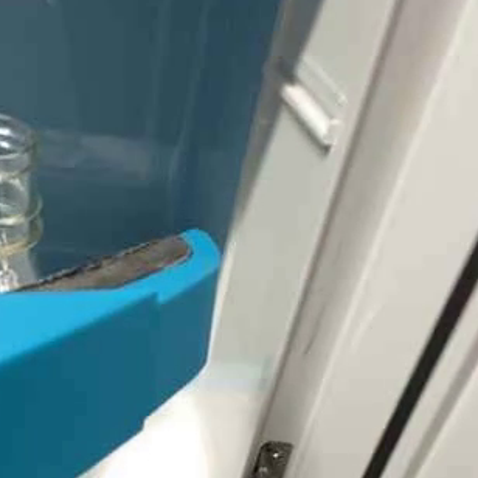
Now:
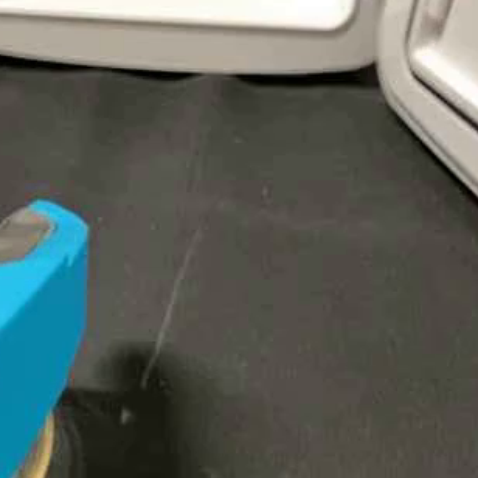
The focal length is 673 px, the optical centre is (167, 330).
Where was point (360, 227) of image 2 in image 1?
out of view
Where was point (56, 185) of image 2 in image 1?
out of view
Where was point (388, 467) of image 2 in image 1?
out of view
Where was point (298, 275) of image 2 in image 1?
out of view
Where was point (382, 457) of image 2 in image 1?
out of view
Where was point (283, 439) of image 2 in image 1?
out of view
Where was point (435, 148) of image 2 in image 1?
out of view
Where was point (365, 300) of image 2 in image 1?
out of view
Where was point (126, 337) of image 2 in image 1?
out of view
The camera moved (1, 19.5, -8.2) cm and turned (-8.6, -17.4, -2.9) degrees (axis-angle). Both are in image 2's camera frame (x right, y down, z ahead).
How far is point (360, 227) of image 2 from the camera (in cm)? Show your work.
Match in image 1: out of view, so can't triangulate
Depth by eye ≈ 27.5 cm
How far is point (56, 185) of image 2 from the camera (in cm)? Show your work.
Match in image 1: out of view, so can't triangulate
Depth by eye ≈ 30.3 cm
